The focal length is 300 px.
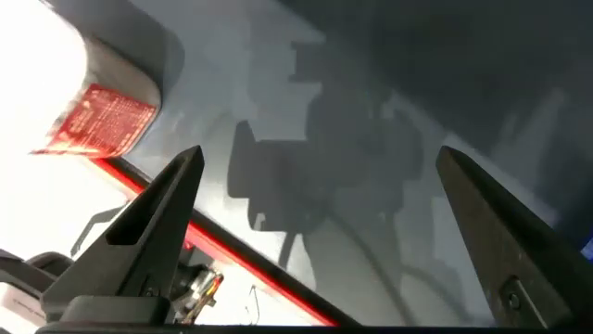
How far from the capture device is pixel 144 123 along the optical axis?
17.6 cm

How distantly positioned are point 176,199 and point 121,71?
8.8 centimetres

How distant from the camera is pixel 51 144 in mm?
123

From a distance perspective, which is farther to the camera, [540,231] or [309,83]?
[309,83]

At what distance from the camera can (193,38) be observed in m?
0.185

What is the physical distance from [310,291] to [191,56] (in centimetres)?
16.3

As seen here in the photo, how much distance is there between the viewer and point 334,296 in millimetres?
188

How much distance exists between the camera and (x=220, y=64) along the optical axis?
0.186 m

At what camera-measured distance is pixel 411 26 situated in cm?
19.1

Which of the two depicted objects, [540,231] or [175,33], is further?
[175,33]

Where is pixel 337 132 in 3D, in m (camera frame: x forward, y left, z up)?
(0.189, -0.027, 0.021)

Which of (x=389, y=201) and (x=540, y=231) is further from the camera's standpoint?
(x=389, y=201)

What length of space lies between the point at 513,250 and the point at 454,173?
0.037 meters

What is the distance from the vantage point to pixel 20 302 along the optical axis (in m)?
0.304

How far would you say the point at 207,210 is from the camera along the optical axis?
0.607 ft

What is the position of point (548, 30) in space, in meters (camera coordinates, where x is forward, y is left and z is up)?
(0.195, -0.166, 0.089)

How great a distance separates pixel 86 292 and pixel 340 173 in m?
0.147

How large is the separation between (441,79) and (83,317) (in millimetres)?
208

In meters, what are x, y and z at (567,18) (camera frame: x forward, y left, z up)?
(0.196, -0.179, 0.097)

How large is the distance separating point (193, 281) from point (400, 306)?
2.694 ft

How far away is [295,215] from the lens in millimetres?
187
